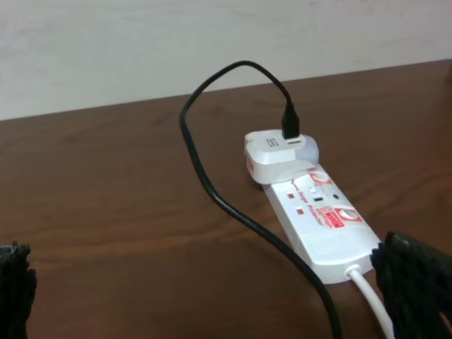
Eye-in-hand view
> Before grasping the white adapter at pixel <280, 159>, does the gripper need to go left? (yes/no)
no
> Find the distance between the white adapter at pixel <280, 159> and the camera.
about 338 mm
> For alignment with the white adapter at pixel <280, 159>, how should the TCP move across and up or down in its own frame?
83 mm right, 83 mm down
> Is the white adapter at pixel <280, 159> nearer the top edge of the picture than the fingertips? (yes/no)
yes
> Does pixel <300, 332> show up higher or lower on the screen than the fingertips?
lower
